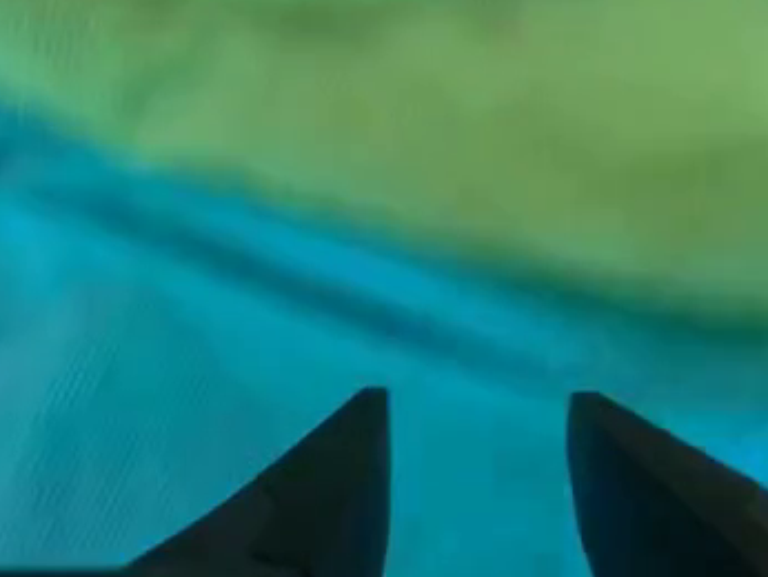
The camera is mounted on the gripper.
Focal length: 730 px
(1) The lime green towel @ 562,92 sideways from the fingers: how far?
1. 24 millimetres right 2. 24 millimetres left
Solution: 1
